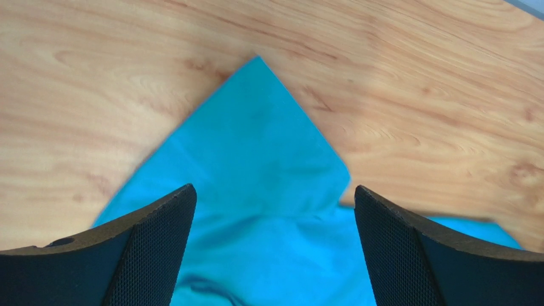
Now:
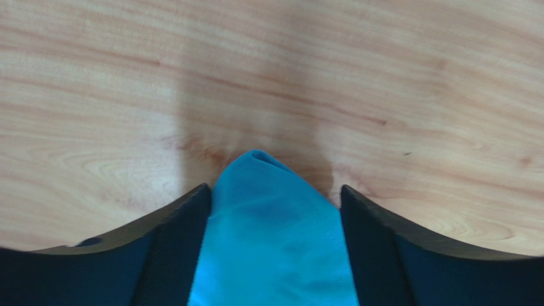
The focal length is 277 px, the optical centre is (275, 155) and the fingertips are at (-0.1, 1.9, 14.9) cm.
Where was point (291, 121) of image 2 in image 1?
[274, 52]
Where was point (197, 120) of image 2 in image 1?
[211, 48]
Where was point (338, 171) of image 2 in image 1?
[305, 90]
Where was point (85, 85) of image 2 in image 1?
[133, 18]
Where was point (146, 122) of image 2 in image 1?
[176, 47]
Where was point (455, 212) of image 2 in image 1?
[382, 124]
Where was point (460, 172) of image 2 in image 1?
[385, 96]
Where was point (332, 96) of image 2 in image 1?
[302, 37]
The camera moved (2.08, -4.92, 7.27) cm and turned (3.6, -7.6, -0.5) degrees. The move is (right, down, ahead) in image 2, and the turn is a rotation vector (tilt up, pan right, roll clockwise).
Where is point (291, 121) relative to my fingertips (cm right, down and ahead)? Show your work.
In image 1: (274, 52)
Lens distortion: small
Corrected for the turn = (274, 52) rotated by (-3.6, 7.6, 0.5) degrees = (311, 71)
Parallax in y = 71 - 121 = -50 px
Pixels from centre = 71 - 155 = -84 px
Depth = (focal length * move down - pixels from centre * move ahead) / parallax = (277 * (-4.92) - (-84) * 7.27) / (-50) = (-1362.84 - (-610.68)) / (-50) = -752.16 / (-50) = 15.0 cm
Right of the camera = (x - centre x) * depth / focal length = (291 - 275) * 15.0 / 277 = 0.9 cm
Down from the camera = (y - centre y) * depth / focal length = (121 - 155) * 15.0 / 277 = -1.8 cm
From the fingertips = (right, down, depth) - fingertips = (0.9, -1.8, 15.0) - (-0.1, 1.9, 14.9) = (1.0, -3.7, 0.1) cm
Is that point where the fingertips would close? no
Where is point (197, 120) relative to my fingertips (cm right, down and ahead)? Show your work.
In image 1: (211, 48)
Lens distortion: small
Corrected for the turn = (211, 48) rotated by (-3.6, 7.6, 0.5) degrees = (251, 69)
Parallax in x = 251 - 197 = 54 px
Pixels from centre = 251 - 275 = -24 px
Depth = (focal length * move right - pixels from centre * move ahead) / parallax = (277 * 2.08 - (-24) * 7.27) / 54 = (576.16 - (-174.48)) / 54 = 750.64 / 54 = 13.9 cm
Right of the camera = (x - centre x) * depth / focal length = (197 - 275) * 13.9 / 277 = -3.9 cm
Down from the camera = (y - centre y) * depth / focal length = (120 - 155) * 13.9 / 277 = -1.8 cm
From the fingertips = (right, down, depth) - fingertips = (-3.9, -1.8, 13.9) - (-0.1, 1.9, 14.9) = (-3.8, -3.7, -1.0) cm
Is that point where the fingertips would close? no
